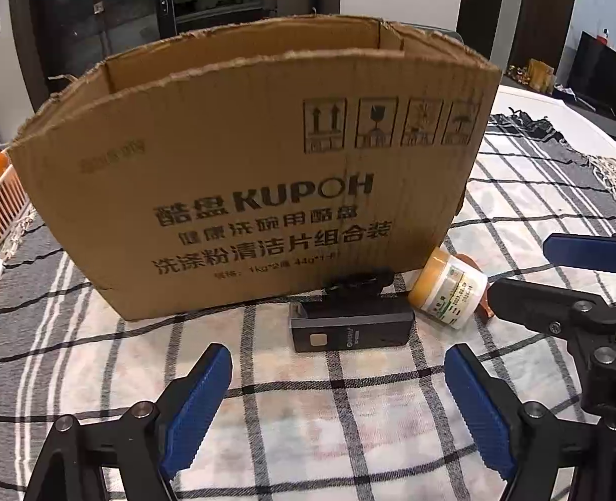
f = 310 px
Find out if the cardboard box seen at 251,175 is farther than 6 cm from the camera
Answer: Yes.
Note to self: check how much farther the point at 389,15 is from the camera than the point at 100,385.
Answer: 88.9 cm.
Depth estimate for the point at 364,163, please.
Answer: 13.1 cm.
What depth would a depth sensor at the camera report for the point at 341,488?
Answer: 12.4 cm.
